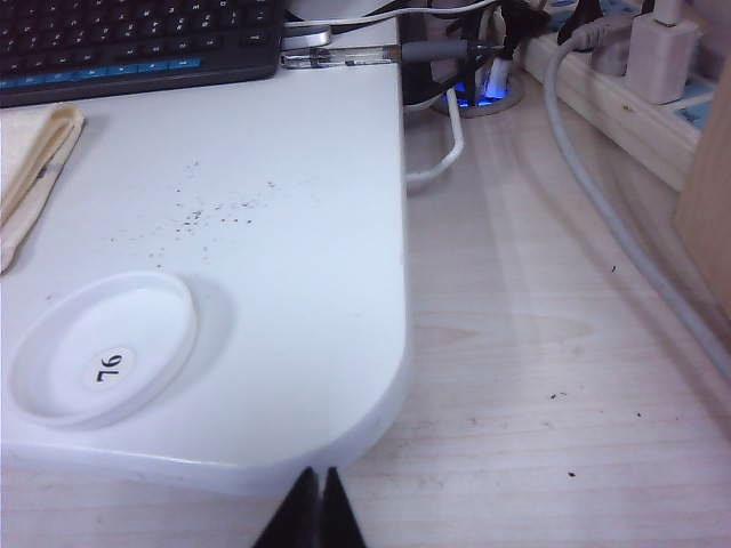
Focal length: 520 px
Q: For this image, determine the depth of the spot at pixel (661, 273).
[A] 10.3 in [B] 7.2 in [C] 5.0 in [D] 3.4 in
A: [A] 10.3 in
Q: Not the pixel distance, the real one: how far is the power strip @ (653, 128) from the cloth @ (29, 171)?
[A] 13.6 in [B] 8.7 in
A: [A] 13.6 in
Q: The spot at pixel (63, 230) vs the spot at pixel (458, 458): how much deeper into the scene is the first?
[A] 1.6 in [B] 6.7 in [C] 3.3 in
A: [A] 1.6 in
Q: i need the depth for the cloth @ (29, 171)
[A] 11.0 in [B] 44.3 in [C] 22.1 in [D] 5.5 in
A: [A] 11.0 in
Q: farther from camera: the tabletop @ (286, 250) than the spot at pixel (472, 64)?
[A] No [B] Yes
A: [A] No
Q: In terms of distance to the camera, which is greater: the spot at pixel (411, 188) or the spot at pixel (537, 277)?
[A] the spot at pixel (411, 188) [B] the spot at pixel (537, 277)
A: [A] the spot at pixel (411, 188)
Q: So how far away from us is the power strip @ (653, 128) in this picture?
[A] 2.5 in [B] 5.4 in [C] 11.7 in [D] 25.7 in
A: [C] 11.7 in
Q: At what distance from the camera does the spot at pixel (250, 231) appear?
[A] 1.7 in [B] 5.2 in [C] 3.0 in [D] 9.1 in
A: [D] 9.1 in
